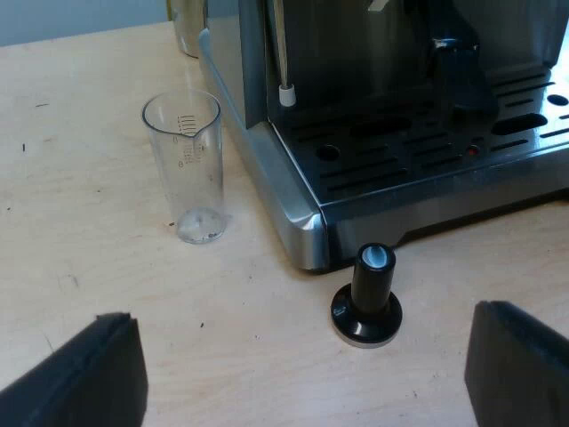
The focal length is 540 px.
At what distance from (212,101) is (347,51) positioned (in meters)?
0.13

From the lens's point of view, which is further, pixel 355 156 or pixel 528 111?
pixel 528 111

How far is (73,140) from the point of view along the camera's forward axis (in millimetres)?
520

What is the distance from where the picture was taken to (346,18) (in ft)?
1.35

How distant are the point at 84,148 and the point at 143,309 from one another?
20.2 centimetres

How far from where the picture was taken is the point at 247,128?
0.46m

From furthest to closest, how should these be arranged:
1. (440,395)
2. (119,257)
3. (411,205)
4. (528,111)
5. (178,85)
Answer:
(178,85) > (528,111) > (119,257) > (411,205) > (440,395)

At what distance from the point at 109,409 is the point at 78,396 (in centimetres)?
1.4

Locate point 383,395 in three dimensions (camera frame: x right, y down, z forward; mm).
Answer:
(59, 108, 346)

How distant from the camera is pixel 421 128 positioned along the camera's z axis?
450mm

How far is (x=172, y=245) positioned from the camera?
0.43 m

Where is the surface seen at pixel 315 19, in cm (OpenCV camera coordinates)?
(1.7, -15.3, 40.0)

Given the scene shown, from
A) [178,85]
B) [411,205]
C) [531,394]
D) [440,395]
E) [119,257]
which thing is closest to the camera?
[531,394]

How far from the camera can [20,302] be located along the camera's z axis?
393mm

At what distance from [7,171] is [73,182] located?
0.06 meters

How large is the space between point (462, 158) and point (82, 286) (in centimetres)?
30.6

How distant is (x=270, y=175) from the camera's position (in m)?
0.41

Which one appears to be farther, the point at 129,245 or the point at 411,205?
the point at 129,245

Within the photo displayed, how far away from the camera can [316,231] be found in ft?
1.24

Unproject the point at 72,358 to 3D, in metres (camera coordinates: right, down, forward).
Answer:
(-0.037, 0.022, 0.093)

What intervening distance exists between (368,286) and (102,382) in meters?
0.26

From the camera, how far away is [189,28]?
1.947 ft
